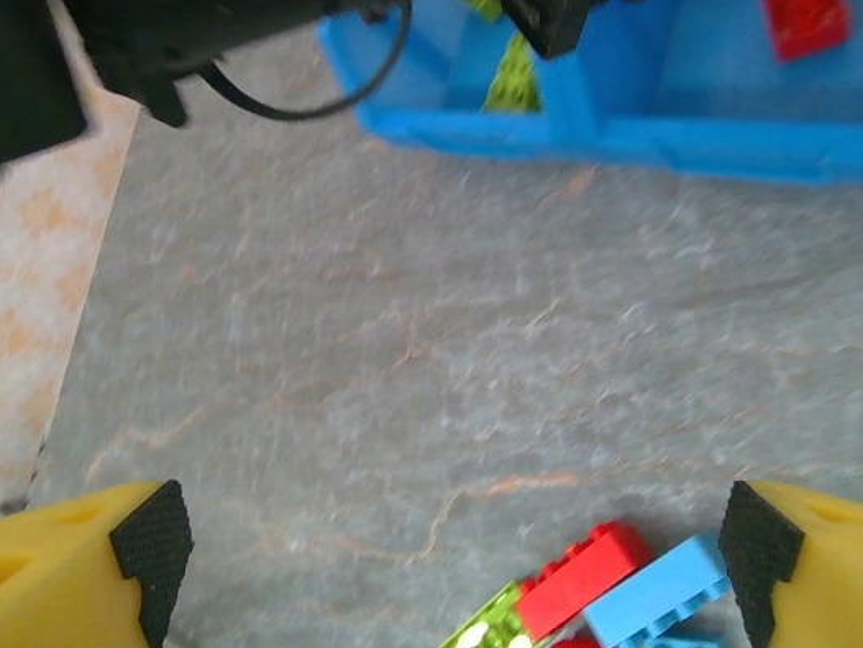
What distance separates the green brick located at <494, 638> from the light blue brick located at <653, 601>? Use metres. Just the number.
0.10
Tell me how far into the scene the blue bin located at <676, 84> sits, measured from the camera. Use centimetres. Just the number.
35
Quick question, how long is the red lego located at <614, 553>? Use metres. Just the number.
0.07
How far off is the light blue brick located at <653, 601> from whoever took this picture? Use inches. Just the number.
11
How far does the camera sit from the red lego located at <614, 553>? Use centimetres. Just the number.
29
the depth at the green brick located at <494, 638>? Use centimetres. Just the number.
33
